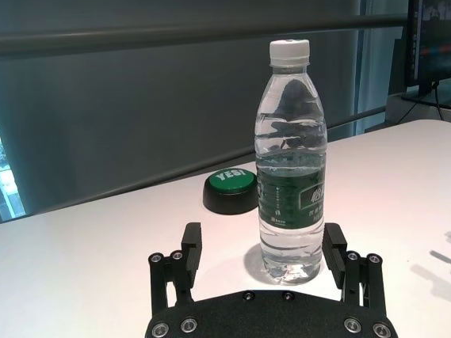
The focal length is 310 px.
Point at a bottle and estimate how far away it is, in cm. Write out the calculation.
Position in the image: (290, 164)
Opposite edges: (255, 162), (325, 162)
Apparent size = 325 - 255 = 70 px
True size ≈ 6.0 cm
Depth = focal length · true size / apparent size = 310 · 6.0 / 70 = 26.6 cm
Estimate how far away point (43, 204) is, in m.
0.874
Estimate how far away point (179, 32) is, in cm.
70.4
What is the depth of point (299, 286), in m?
0.304
